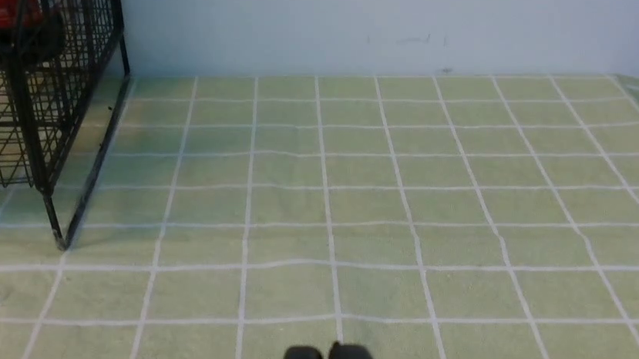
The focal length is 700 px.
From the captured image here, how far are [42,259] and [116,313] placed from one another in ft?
0.207

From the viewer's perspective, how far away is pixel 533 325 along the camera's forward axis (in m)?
0.356

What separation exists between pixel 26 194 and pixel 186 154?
0.354ft

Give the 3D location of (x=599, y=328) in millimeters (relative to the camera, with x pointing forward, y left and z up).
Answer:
(356, -141, -75)

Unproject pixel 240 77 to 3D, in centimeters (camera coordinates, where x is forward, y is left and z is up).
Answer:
(58.9, 6.7, 8.6)

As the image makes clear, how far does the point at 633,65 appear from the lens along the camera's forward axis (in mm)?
616

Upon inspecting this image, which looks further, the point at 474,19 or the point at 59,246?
the point at 474,19

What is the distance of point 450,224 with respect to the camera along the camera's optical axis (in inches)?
16.79

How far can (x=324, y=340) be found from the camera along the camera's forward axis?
33.5 centimetres

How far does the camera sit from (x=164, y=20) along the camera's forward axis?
1.863 ft

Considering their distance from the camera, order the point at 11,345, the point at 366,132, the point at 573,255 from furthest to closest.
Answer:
the point at 366,132
the point at 573,255
the point at 11,345

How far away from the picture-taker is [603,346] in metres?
0.345

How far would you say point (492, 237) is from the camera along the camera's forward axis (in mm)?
417

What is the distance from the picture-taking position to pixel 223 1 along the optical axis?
562 millimetres

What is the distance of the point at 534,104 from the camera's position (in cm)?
56.6

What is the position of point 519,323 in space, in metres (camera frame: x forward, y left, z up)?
(0.356, -0.101, -0.073)

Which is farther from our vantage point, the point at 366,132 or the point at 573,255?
the point at 366,132

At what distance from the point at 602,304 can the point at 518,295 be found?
0.142 feet

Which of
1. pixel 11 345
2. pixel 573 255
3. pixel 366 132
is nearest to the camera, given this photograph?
pixel 11 345

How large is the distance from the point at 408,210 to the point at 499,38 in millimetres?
230

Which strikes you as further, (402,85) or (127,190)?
(402,85)

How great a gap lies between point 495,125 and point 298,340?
27.4 cm

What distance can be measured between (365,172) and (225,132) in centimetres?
11.1
